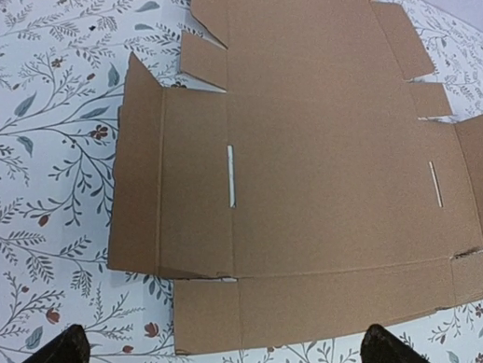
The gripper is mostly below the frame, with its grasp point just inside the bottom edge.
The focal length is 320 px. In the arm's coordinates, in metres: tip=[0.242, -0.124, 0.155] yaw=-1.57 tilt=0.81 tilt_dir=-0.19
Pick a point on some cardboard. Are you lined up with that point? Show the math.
Cardboard: pixel (351, 210)
Where the gripper would land if lowered straight down: (188, 319)
Gap right in the image ≈ 0.155 m
Gap up in the image ≈ 0.097 m
Image right, in the arm's axes = (cos(yaw), sin(yaw)) = (cos(-1.57), sin(-1.57)) = (0.001, -1.000)
Image up, in the arm's axes = (-sin(yaw), cos(yaw)) = (1.000, 0.001)
Move = gap right × image right + gap up × image up = 0.155 × (0.001, -1.000) + 0.097 × (1.000, 0.001) = (0.097, -0.155) m
Goal = tip + move = (0.242, -0.124) + (0.097, -0.155) = (0.339, -0.279) m
Length of the move = √(0.097² + (-0.155)²) = 0.183 m
Lined up (within 0.02 m)? 0.183 ≥ 0.02, so no
